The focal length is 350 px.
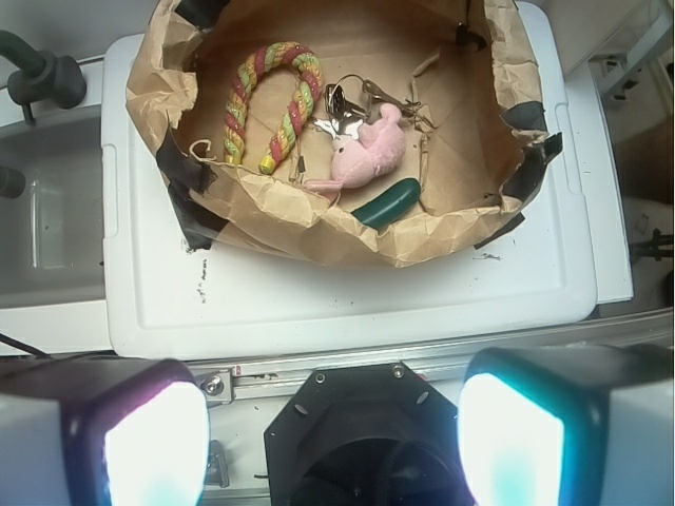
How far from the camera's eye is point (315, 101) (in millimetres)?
303

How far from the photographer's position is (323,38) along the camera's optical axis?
312 mm

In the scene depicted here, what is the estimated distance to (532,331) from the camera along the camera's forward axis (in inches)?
12.28

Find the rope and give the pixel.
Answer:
[245,80]

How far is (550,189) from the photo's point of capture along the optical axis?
0.32 m

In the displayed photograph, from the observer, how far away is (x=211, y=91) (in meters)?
0.31

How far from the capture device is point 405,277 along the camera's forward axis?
0.31 m

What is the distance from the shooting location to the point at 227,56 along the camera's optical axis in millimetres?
312

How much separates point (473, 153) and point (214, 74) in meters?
0.24

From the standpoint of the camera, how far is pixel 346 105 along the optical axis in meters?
0.30

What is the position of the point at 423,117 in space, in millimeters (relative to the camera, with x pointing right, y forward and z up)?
(90, 301, 123)

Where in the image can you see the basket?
(317, 216)

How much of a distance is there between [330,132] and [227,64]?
0.12 meters

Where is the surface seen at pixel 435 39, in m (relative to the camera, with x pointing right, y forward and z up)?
(0.104, 0.305, 0.199)
